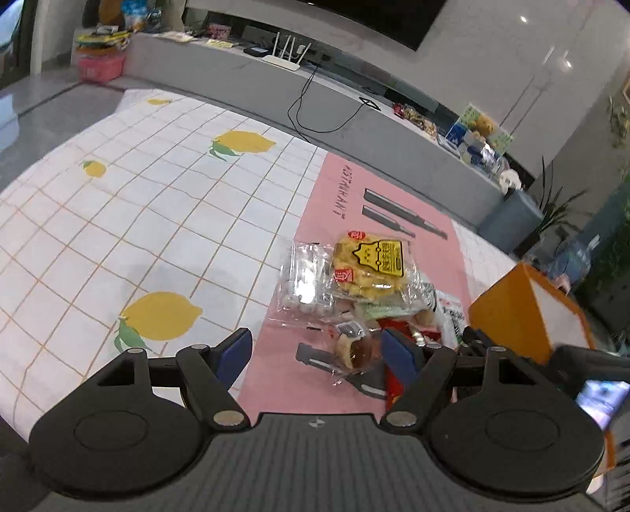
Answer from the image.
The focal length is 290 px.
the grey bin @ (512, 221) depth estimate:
52.4 inches.
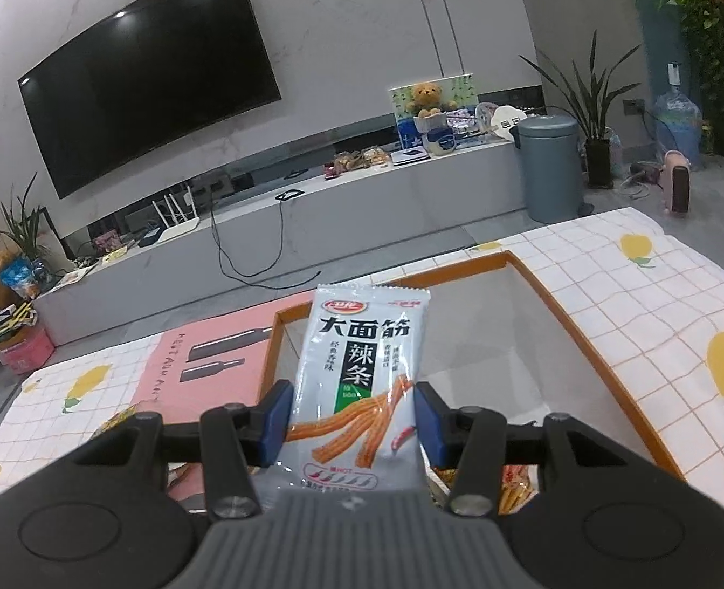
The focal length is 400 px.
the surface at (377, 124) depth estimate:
64.9 inches.
